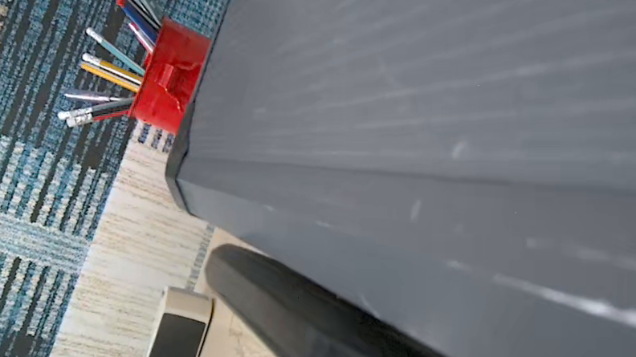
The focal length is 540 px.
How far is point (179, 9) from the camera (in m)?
0.610
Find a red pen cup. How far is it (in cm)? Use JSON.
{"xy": [175, 66], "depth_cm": 45.4}
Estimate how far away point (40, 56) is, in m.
0.553
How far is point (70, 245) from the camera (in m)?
0.574
